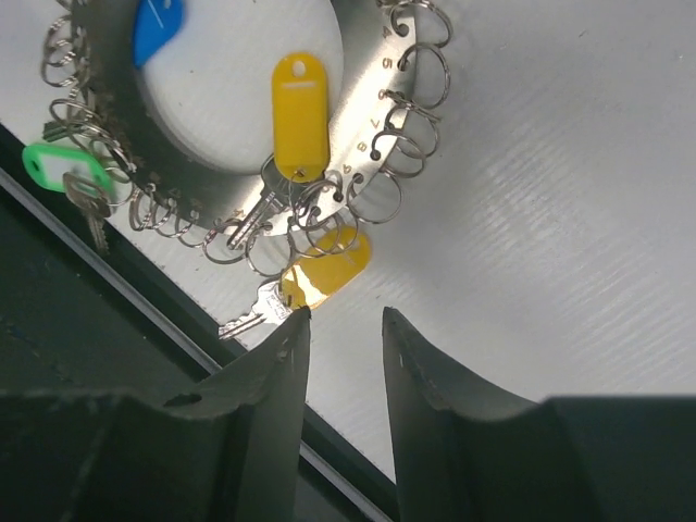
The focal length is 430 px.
Query: To help someone find the yellow tag seen at (300, 84), should I tell them to look left of the blue-tagged key seen at (160, 16) in the image?
Result: no
Query: Of the yellow tag seen at (300, 84) or the blue-tagged key seen at (160, 16), which would a right-moving sweep hit last?
Result: the yellow tag
Query: Does hugging the right side of the frame give more or less clearance from the green tag seen at (47, 162) than hugging the left side?
Result: more
